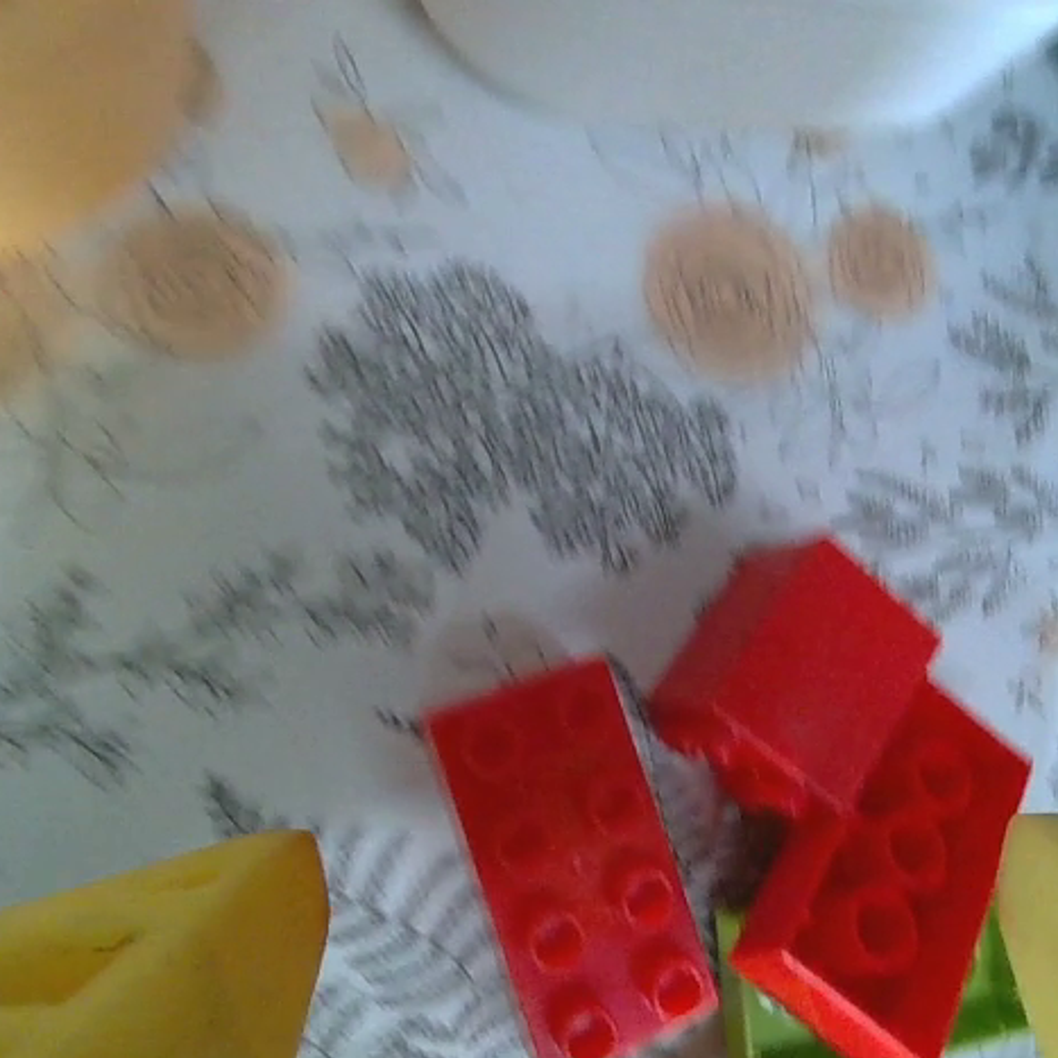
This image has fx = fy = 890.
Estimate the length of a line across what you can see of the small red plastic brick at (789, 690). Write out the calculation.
Physical size ≈ 4.9 cm
Edge pixels: (727, 788), (866, 571)
Size in the image = sqrt((866 - 727)^2 + (788 - 571)^2) = 258 px
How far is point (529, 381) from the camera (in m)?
0.17
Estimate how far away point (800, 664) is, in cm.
15.1
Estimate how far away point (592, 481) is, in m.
0.18
